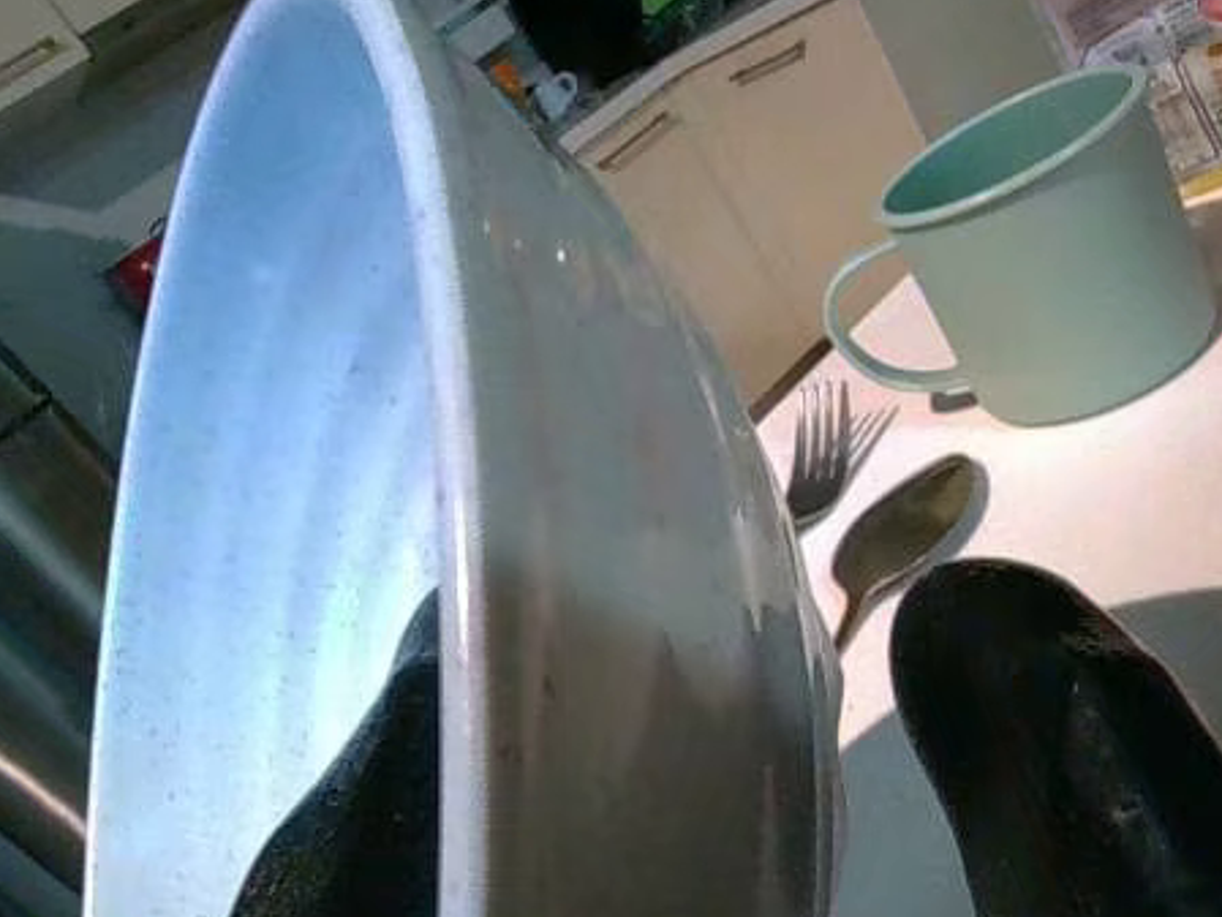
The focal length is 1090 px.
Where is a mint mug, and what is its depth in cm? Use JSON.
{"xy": [1046, 259], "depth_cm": 30.6}
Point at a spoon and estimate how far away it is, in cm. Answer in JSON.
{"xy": [896, 531], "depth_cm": 34.0}
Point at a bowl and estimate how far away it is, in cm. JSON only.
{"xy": [287, 518], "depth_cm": 18.8}
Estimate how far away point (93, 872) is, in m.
0.182
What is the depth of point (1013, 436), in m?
0.351
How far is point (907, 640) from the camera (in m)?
0.090
